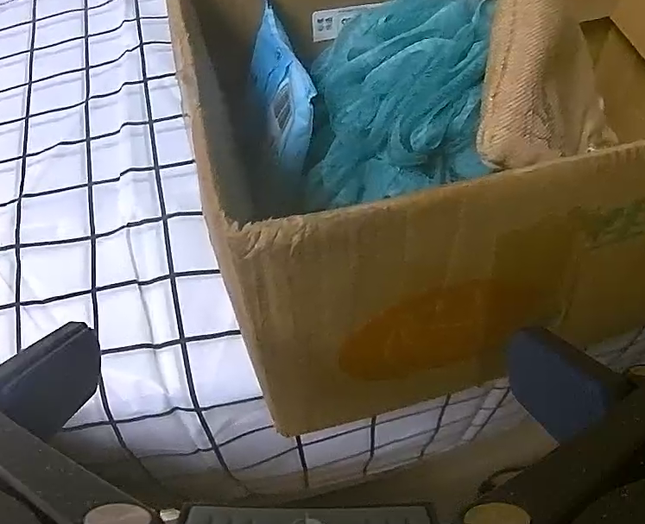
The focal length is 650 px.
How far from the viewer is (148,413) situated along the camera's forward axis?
0.313 meters

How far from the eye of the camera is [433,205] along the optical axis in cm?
16.8

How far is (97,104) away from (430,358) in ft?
0.983

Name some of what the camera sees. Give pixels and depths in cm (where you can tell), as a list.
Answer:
- tan woven burlap drawstring pouch (540, 66): 20.0 cm
- light-blue plastic packet (279, 78): 26.1 cm
- open brown cardboard box (484, 160)
- teal mesh bath sponge (402, 91)

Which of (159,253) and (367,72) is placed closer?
(367,72)

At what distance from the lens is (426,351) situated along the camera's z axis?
0.239 m

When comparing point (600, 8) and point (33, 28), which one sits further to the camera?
point (33, 28)

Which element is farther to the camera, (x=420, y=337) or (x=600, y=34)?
(x=600, y=34)

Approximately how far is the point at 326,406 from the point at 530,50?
15.8cm

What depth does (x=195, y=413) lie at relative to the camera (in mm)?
317

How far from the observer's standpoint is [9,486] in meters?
0.068

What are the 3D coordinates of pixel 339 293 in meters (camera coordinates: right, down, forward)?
(0.005, 0.009, 0.190)

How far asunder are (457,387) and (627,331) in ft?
0.332

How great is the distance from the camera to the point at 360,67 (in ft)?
0.784

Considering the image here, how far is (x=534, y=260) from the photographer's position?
8.14 inches

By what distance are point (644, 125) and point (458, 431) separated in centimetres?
22.4

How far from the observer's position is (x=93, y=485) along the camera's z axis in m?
0.069

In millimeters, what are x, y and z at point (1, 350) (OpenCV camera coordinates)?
(-176, 53, 320)
